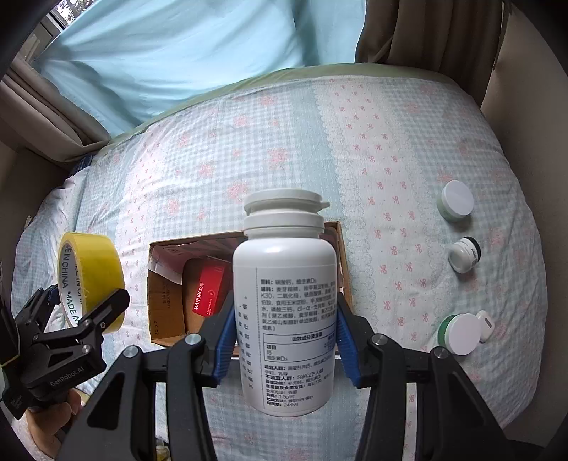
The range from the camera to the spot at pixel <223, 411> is 321 mm.
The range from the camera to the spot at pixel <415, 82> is 397 mm.
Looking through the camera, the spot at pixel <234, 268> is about 92 mm away.
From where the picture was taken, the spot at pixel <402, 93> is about 403 mm away.
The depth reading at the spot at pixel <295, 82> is 470 mm.
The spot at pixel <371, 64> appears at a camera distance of 457 mm.
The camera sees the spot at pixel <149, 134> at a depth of 560 mm.
